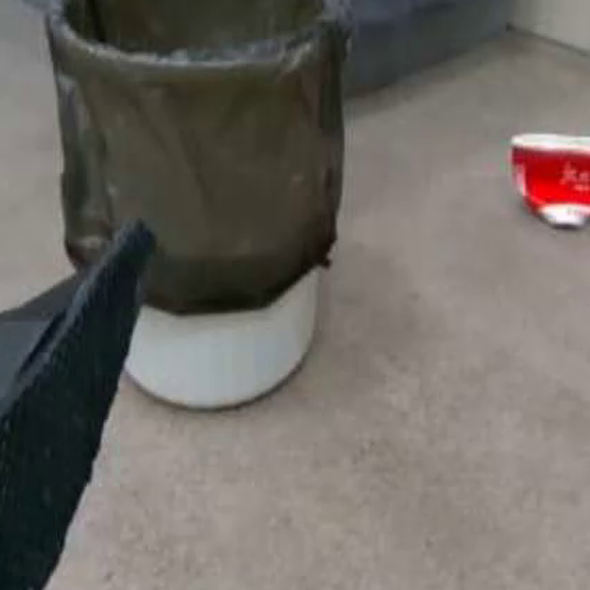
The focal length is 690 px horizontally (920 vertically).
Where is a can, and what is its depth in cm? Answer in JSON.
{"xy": [200, 162], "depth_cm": 51.9}
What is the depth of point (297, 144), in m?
0.553
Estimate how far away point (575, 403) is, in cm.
67.3
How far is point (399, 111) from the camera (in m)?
1.201
